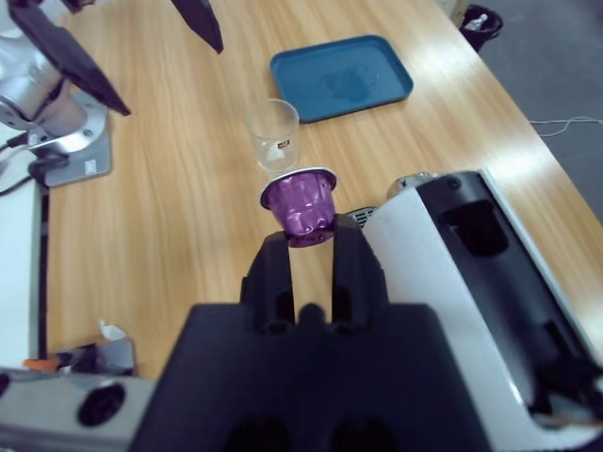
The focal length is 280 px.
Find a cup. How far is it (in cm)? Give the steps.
Position in the image: (281, 159)
Opposite edges: (252, 137), (297, 137)
Size in the image = 297 − 252 = 45 px
True size ≈ 6.1 cm
Distance = focal length × true size / size in the image = 280 × 6.1 / 45 = 38.0 cm
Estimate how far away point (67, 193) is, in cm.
42.4
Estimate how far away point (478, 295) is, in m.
0.16
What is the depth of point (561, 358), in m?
0.15
